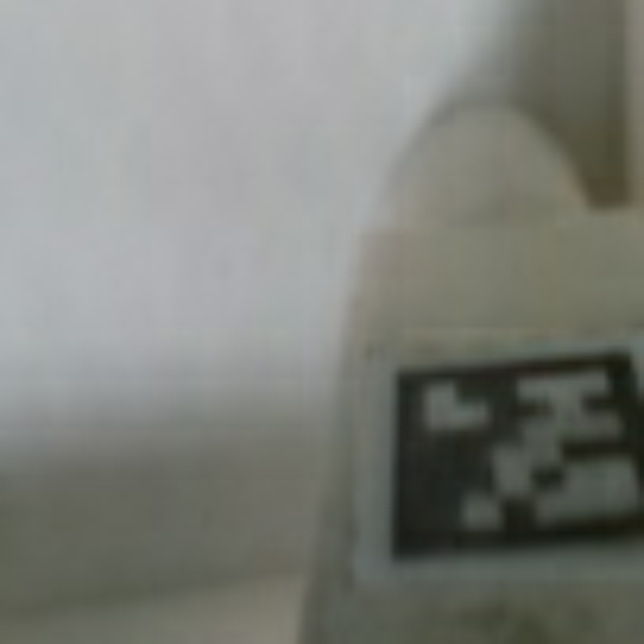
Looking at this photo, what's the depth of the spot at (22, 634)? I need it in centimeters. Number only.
14.5

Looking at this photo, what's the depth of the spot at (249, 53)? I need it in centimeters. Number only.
13.0

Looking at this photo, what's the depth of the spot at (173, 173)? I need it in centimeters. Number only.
13.4

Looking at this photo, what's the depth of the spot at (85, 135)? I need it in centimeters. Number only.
13.4

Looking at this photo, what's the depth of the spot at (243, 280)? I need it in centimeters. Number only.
13.6

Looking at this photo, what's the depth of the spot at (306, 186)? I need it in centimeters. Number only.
13.2

